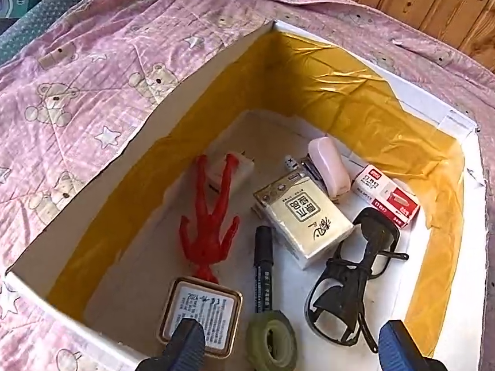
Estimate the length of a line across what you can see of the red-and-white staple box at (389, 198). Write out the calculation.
True size: about 7.5 cm
Endpoints: (358, 172), (413, 218)
Size in pixels = sqrt((413 - 358)^2 + (218 - 172)^2) = 72 px
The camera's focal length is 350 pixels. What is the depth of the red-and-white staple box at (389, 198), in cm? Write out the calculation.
Depth = focal length * true size / size in pixels = 350 * 7.5 / 72 = 36.5 cm
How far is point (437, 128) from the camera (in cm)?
31.5
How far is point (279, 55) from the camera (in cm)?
31.6
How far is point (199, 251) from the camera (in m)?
0.267
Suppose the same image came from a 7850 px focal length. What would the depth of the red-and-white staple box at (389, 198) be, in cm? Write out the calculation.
Depth = focal length * true size / size in pixels = 7850 * 7.5 / 72 = 817.7 cm
